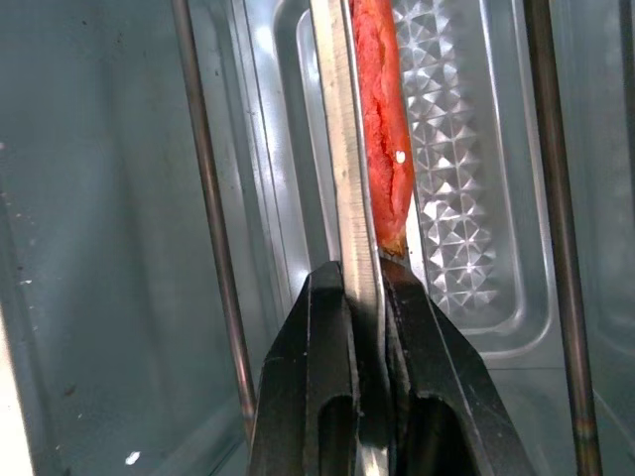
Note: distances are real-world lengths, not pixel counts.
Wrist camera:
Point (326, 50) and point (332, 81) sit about 6 mm from each other.
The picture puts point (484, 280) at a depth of 302 mm.
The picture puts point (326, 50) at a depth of 72 mm.
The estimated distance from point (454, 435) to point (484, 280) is 272 mm.
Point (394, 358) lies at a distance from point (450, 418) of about 12 mm.
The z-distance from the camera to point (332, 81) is 72 mm.
